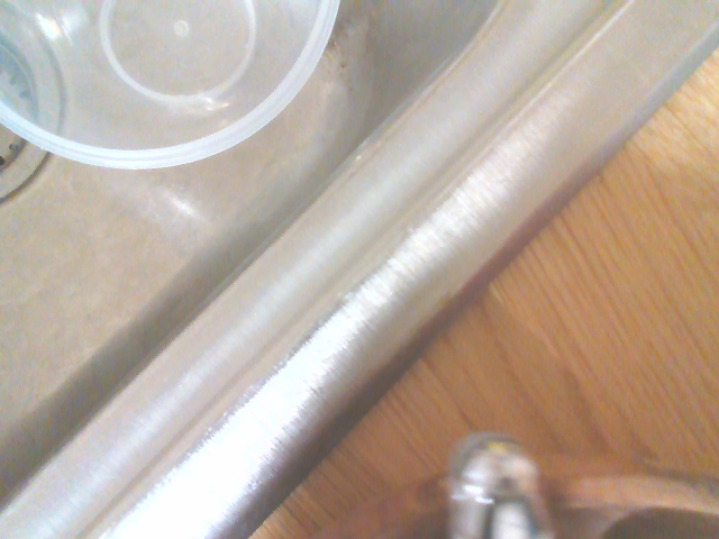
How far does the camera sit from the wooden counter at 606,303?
18.1cm
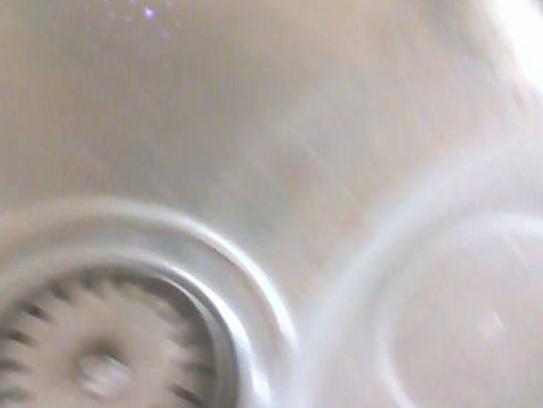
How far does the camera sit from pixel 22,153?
24.7cm
